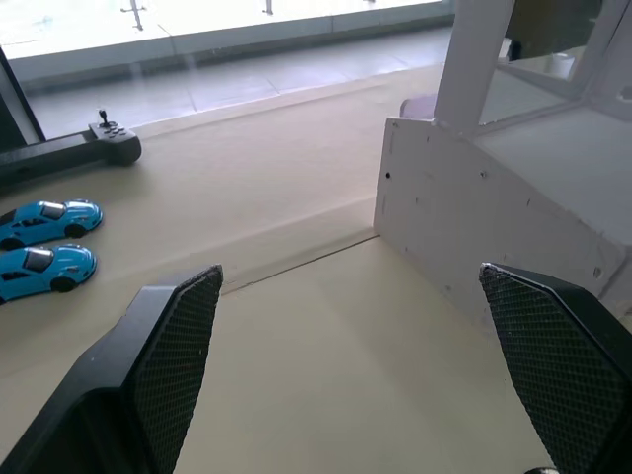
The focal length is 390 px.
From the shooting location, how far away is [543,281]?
0.080 meters

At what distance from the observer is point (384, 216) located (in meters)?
0.364

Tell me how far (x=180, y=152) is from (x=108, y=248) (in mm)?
185

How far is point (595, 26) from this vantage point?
0.284 m

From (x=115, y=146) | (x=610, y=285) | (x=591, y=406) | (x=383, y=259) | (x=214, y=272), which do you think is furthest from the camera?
(x=115, y=146)

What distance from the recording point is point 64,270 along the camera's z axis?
32.7 cm

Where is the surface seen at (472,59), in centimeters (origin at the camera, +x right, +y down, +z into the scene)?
(9.1, -10.2, 22.5)

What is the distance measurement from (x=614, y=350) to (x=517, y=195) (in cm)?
18.5

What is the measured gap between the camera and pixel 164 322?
0.225ft

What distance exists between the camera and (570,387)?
67 millimetres

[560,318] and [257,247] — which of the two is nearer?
[560,318]

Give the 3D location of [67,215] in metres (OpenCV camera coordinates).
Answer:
(-0.243, -0.019, 0.378)

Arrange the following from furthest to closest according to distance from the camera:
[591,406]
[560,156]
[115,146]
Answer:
[115,146] → [560,156] → [591,406]

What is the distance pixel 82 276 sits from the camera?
0.335 meters

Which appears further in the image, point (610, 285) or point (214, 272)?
point (610, 285)

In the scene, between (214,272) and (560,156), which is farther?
(560,156)

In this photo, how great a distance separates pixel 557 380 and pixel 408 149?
0.246 metres

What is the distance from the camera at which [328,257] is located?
14.39 inches

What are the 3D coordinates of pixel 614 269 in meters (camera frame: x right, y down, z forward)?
(0.148, 0.017, 0.190)

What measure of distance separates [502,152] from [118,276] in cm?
33.2

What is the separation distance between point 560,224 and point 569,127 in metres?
0.122

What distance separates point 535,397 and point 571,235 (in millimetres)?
159

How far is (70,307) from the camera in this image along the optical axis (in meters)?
0.323
